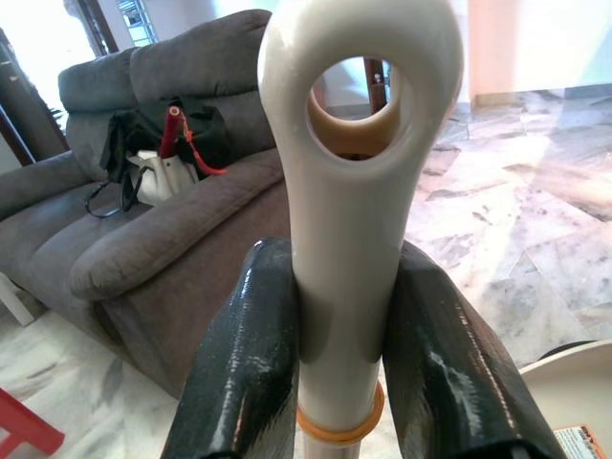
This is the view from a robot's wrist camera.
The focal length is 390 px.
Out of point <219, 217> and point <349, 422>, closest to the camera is point <349, 422>.
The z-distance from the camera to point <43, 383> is 51 inches.
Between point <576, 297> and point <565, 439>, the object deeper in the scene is point <576, 297>.
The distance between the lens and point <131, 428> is 42 inches.
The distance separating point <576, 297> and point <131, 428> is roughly 51 inches.
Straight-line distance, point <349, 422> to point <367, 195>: 3 inches.
